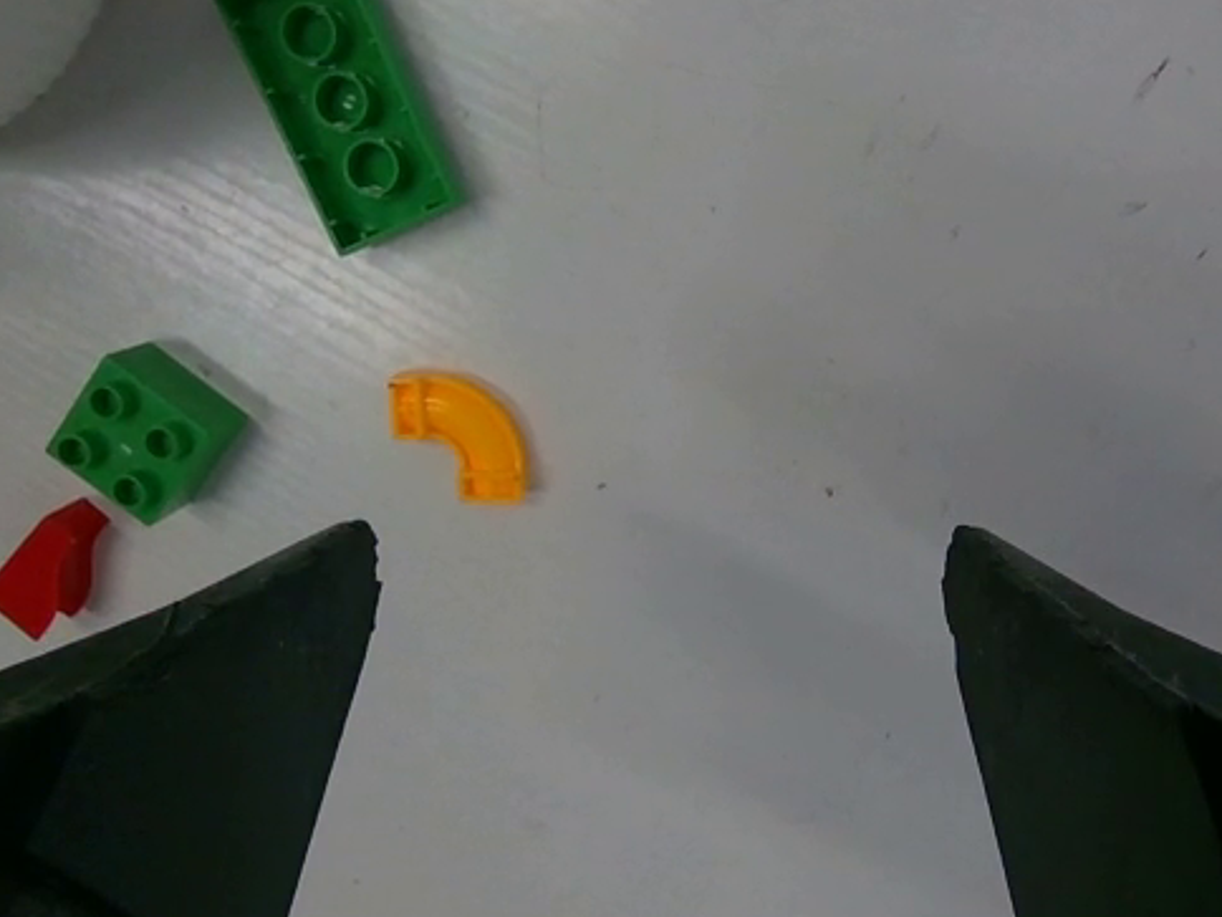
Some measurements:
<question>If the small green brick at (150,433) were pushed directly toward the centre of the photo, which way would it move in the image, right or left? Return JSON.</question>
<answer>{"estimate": "right"}</answer>
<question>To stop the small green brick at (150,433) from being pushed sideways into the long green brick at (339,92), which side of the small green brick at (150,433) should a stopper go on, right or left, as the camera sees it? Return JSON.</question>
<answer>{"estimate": "right"}</answer>
